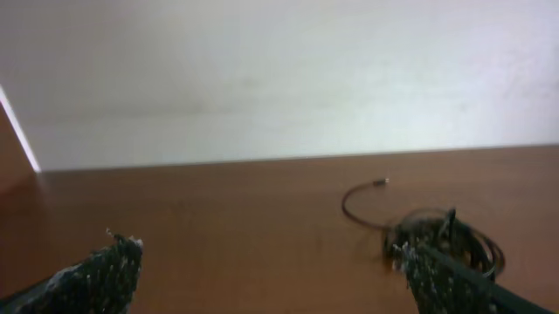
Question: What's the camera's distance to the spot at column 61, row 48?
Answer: I'd estimate 55.1 cm.

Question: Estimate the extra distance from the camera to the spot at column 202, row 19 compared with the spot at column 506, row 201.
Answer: I'd say 8.0 cm.

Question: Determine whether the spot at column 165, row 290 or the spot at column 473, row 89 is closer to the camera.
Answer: The spot at column 165, row 290.

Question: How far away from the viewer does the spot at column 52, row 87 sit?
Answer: 58.2 cm, roughly.

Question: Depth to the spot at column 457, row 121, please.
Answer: Depth: 62.1 cm.

